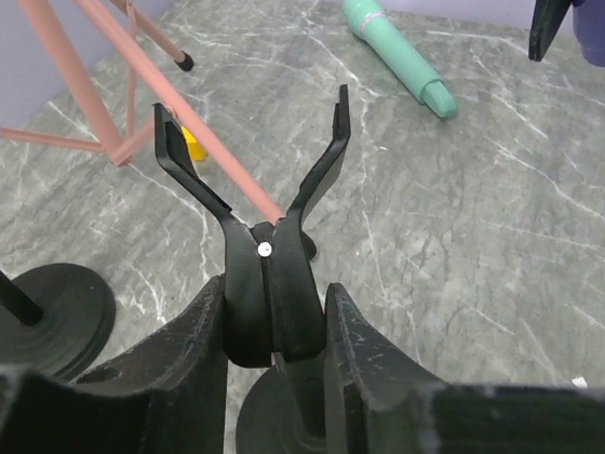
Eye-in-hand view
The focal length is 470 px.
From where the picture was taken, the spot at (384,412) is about 4 cm away.
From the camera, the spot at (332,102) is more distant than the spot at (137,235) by 9 cm.
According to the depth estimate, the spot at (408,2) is 65 cm from the camera.
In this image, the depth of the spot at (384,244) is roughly 39 cm.
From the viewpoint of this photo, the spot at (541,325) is 33 cm away.
